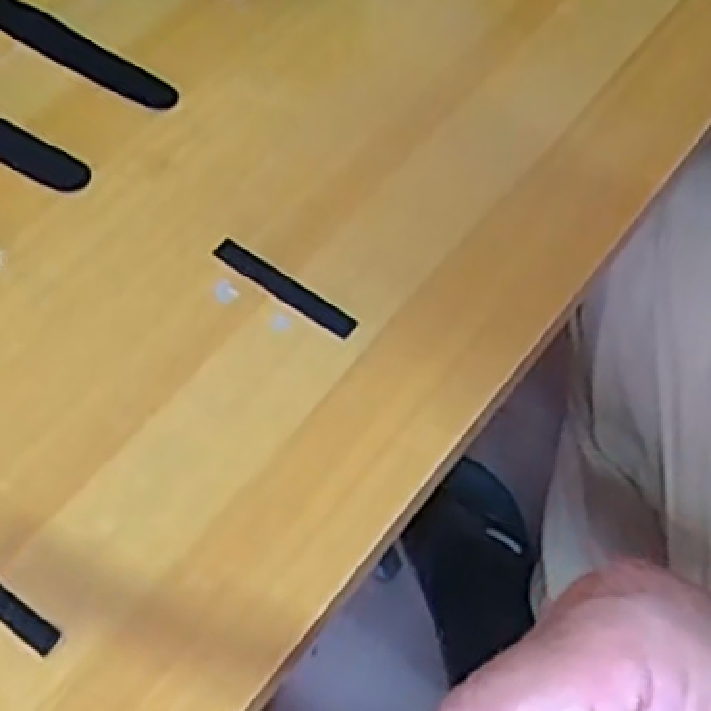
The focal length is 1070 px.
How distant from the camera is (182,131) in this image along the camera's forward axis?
481 mm

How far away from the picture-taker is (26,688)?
1.142 ft

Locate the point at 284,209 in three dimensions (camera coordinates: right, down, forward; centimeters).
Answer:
(-3.0, -6.2, 45.5)

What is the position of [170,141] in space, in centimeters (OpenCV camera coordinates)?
(-8.3, -9.6, 47.8)

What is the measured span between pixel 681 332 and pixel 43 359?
26.8cm

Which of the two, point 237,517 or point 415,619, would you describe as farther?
point 415,619

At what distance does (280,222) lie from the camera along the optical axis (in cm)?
45.0

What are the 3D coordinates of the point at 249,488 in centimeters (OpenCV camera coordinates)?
(-3.7, 4.7, 38.2)

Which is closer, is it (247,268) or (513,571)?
(247,268)

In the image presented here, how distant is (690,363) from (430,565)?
1.390ft

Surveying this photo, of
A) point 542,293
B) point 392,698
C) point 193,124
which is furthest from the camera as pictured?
point 392,698

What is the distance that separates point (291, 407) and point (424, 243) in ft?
0.305

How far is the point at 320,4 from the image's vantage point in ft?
1.712

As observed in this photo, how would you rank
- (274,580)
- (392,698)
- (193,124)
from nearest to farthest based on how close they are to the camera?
1. (274,580)
2. (193,124)
3. (392,698)

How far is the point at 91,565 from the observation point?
369 mm

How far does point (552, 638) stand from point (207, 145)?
31.4 cm

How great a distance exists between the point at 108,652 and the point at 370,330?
0.150 m

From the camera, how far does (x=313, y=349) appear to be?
1.361ft

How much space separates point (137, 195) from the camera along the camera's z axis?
462mm

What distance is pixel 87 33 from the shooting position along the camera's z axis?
518 mm

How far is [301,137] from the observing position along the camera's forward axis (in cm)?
47.9

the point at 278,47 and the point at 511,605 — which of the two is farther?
the point at 511,605
